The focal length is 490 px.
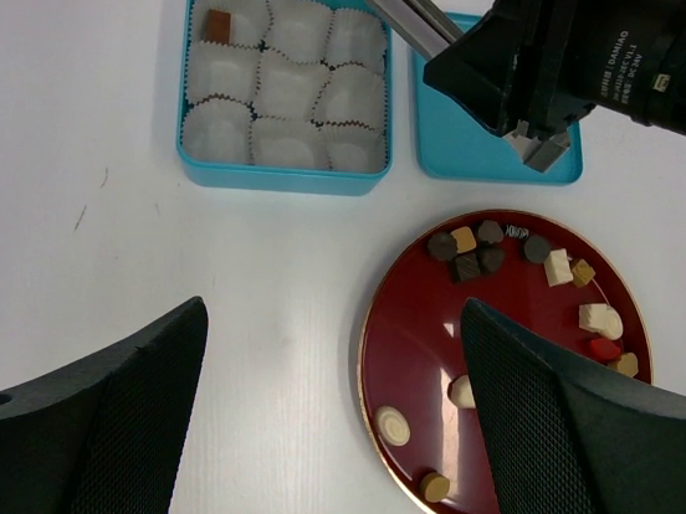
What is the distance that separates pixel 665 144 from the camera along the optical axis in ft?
1.833

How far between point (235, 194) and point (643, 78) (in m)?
0.339

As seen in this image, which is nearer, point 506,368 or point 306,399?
point 506,368

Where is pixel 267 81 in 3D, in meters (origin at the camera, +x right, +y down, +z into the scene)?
(-0.070, -0.165, 0.454)

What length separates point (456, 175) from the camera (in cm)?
50.0

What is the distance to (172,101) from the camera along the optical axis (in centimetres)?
45.6

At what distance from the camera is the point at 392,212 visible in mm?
482

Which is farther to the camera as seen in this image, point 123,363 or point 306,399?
point 306,399

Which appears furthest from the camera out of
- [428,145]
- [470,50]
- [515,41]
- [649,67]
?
[428,145]

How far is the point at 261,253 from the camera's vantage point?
1.480ft

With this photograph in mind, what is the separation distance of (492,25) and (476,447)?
368 mm

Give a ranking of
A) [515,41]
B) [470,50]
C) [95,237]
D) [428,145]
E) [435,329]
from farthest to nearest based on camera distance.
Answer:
1. [428,145]
2. [435,329]
3. [95,237]
4. [470,50]
5. [515,41]

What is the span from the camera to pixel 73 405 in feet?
0.250

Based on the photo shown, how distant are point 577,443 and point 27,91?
51.1 cm

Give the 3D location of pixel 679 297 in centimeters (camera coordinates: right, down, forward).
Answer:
(37.0, 4.4, 53.1)

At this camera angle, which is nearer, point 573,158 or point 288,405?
point 288,405

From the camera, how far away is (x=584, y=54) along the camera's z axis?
0.720 feet

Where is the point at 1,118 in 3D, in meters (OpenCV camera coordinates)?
(-0.302, -0.123, 0.426)

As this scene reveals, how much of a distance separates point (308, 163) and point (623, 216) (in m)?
0.351

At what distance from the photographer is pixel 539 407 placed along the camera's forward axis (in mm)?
94

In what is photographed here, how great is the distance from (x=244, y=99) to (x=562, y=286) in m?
0.366

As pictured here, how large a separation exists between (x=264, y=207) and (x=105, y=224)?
0.140 m

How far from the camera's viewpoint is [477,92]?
0.281m
